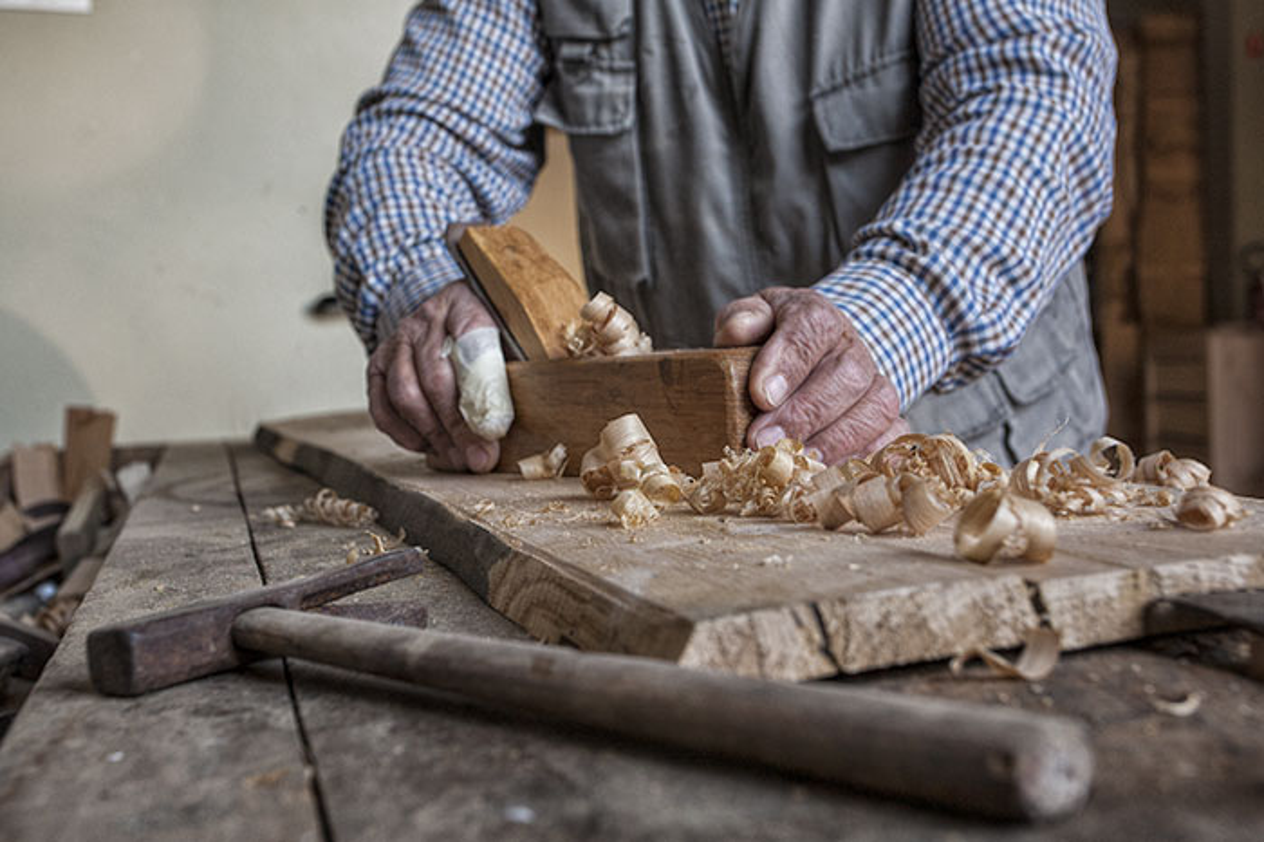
How far apart are the hammer head located at column 212, row 627 and the spot at pixel column 1160, row 611 in real space, point to point? ~279 mm
camera to the hammer head located at column 212, row 627 distance pls ~468 mm
Estimate depth: the spot at pixel column 1185, row 577. ~459 mm
What's the range from the camera to the spot at pixel column 1160, row 611? ~452 mm
Could you tell me how far apart the spot at pixel column 1185, row 577 and the spot at pixel column 589, row 687 really are? ~184 mm
How far does the camera sit from the spot at pixel column 589, row 687? ~400 mm
Work out how far the spot at pixel column 181, row 678 is from the camera's viewpoint. ~463 mm
